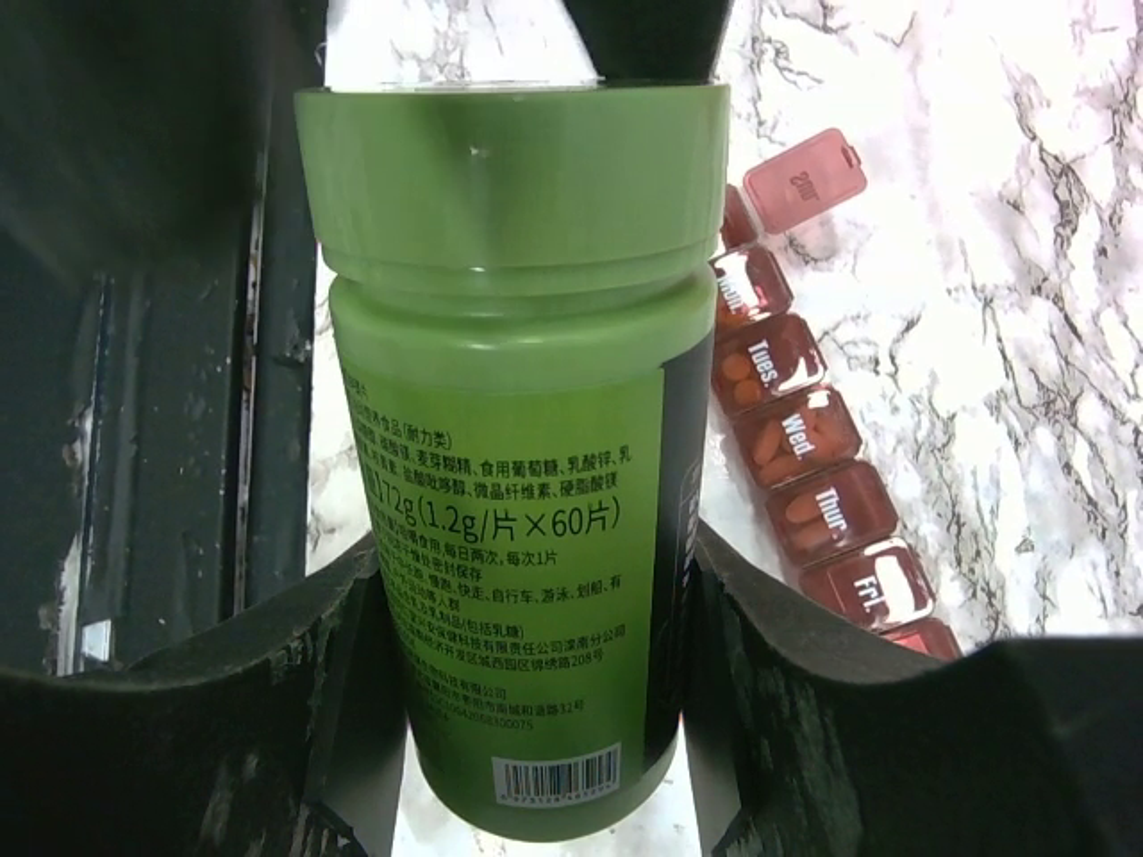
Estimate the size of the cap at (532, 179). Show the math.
Real span ≈ 4.5 cm
Opposite edges: (307, 184), (723, 176)
Span in the image = √((723 − 307)² + (184 − 176)²) = 416 px
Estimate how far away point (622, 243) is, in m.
0.069
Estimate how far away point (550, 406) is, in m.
0.074
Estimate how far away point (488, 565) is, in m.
0.084
